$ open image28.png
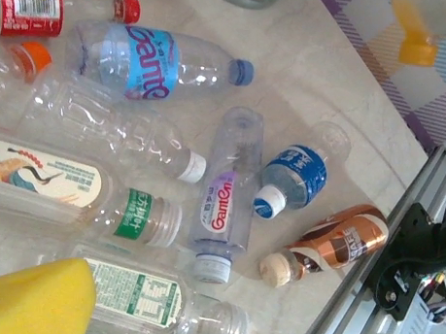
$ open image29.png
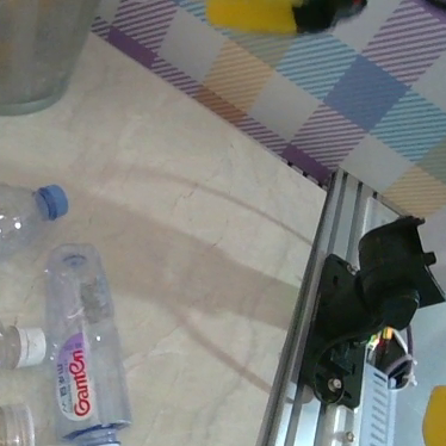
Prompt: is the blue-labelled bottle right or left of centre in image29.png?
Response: Left.

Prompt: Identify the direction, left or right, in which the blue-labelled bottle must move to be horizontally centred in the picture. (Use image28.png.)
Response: Left.

